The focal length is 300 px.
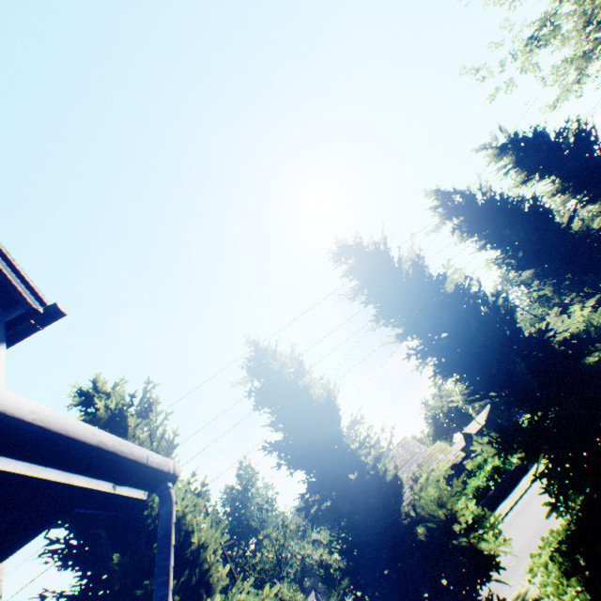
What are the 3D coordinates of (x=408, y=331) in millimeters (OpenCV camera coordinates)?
(3705, 1043, 10266)

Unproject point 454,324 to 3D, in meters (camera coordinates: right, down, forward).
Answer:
(4.62, 0.72, 8.98)

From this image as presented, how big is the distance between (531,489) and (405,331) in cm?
1539

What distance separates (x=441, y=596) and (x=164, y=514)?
290 inches

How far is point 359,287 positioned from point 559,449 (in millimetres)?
7331

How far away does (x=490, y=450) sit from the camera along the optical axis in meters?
8.55

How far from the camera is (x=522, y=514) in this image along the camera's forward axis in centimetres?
1504

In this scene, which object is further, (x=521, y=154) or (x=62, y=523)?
(x=521, y=154)

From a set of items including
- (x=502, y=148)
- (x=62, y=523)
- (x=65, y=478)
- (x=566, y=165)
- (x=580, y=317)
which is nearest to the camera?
(x=65, y=478)

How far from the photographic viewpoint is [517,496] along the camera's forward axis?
17828 millimetres

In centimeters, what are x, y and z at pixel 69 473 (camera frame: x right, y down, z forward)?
(-139, 104, 180)

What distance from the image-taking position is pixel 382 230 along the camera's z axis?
39.4 feet

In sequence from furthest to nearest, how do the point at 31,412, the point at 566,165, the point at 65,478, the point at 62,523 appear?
1. the point at 566,165
2. the point at 62,523
3. the point at 65,478
4. the point at 31,412

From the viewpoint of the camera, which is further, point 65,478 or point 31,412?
point 65,478

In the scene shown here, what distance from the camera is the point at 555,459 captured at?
7.30 metres

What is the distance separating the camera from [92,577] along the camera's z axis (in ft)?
25.0

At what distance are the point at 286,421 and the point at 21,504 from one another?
6962 mm

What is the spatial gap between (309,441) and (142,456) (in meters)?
6.32

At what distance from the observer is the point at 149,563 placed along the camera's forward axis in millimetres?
7051

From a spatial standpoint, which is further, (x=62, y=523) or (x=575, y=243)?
(x=575, y=243)

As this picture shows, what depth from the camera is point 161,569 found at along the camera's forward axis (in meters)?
2.03

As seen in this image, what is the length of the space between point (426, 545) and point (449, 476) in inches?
873

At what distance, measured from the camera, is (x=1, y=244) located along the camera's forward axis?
14.4 feet
